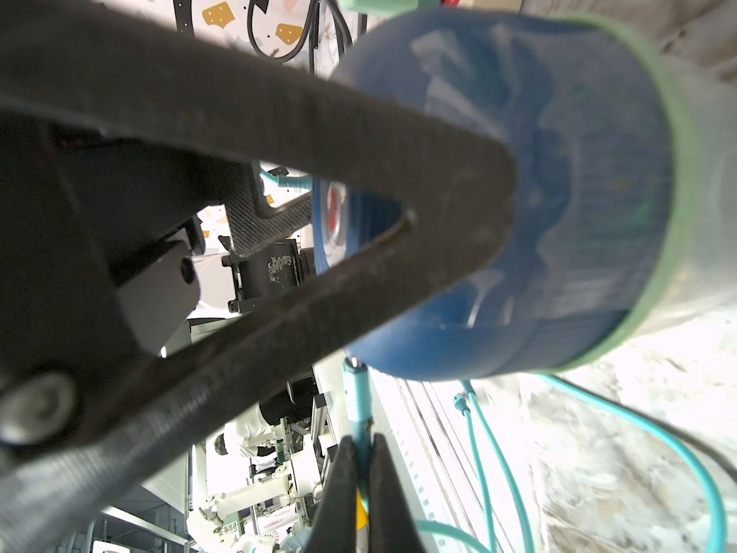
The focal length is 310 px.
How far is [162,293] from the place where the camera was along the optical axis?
0.084 metres

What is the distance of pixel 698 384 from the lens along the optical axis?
10.9 centimetres

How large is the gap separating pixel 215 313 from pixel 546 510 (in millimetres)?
318

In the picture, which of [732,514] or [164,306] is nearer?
[164,306]

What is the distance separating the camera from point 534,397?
0.175 metres

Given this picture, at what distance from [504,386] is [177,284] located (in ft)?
0.611

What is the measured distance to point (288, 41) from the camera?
0.482 metres

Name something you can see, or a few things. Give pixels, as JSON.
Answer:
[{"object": "teal cable plug", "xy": [355, 397]}]

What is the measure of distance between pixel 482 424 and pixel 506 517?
5.8 centimetres

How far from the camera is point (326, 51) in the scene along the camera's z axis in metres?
0.394

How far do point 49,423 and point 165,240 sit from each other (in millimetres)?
71

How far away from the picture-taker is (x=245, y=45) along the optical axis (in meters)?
0.468

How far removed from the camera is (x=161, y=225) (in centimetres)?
9.4

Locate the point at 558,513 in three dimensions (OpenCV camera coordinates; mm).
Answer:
(104, 120, 171)

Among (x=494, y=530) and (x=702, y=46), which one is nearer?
(x=702, y=46)

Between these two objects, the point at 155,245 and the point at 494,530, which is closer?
the point at 155,245

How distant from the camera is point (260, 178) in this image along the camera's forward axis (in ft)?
0.412

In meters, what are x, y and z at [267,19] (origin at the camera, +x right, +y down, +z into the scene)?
(-0.151, -0.358, 0.457)
